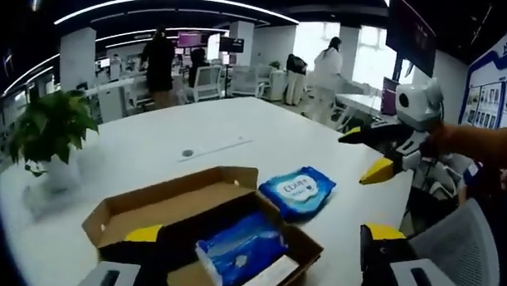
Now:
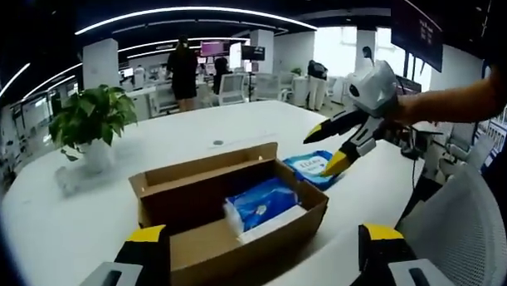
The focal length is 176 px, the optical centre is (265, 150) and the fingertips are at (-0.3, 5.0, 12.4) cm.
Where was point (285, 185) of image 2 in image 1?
[268, 226]
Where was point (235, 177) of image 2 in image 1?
[207, 214]
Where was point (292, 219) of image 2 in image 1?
[281, 278]
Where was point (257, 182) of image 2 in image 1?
[234, 220]
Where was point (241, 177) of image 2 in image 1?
[214, 213]
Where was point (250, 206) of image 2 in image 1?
[227, 258]
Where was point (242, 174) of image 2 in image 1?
[216, 210]
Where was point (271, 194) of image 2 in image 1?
[252, 242]
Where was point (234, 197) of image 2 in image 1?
[207, 243]
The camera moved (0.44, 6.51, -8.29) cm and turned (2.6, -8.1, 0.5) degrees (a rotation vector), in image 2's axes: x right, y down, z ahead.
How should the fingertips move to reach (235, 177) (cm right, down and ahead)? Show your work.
Match in image 1: (207, 214)
Lens distortion: too large to triangulate
Depth ≈ 33.5 cm
Right of the camera ≈ -5.9 cm
Down from the camera ≈ 5.2 cm
Offset = (right, down, depth) - fingertips = (-5.9, 5.2, 33.5) - (-0.3, 5.0, 12.4) = (-5.6, 0.2, 21.1) cm
Between the fingers? no
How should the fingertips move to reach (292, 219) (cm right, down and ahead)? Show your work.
Match in image 1: (281, 278)
Lens distortion: too large to triangulate
Depth ≈ 25.9 cm
Right of the camera ≈ 4.2 cm
Down from the camera ≈ 10.7 cm
Offset = (right, down, depth) - fingertips = (4.2, 10.7, 25.9) - (-0.3, 5.0, 12.4) = (4.5, 5.7, 13.5) cm
Between the fingers? no
